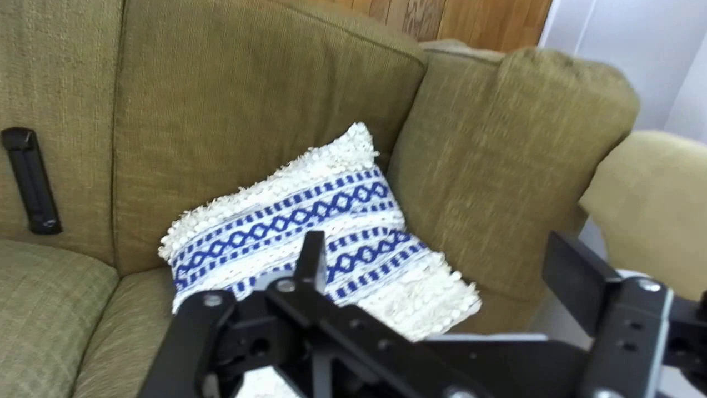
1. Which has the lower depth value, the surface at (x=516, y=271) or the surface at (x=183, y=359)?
surface at (x=183, y=359)
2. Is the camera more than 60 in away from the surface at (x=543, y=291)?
no
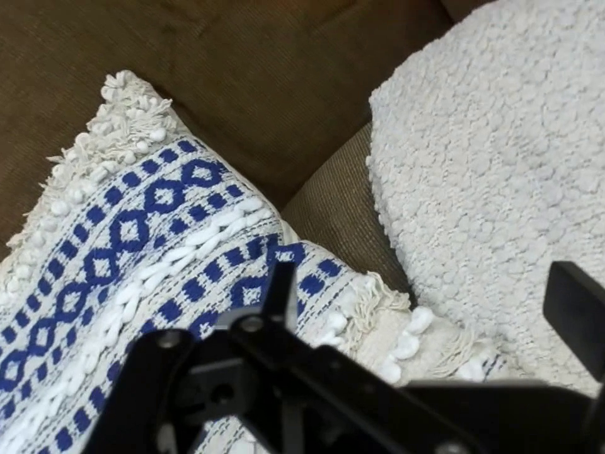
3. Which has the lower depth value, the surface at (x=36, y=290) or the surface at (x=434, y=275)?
surface at (x=434, y=275)
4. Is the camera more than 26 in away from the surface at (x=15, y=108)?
no
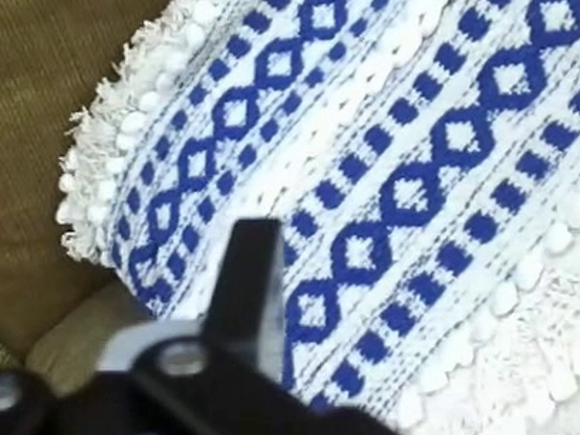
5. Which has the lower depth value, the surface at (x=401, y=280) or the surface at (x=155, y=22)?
surface at (x=401, y=280)
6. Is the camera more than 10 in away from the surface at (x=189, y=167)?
yes
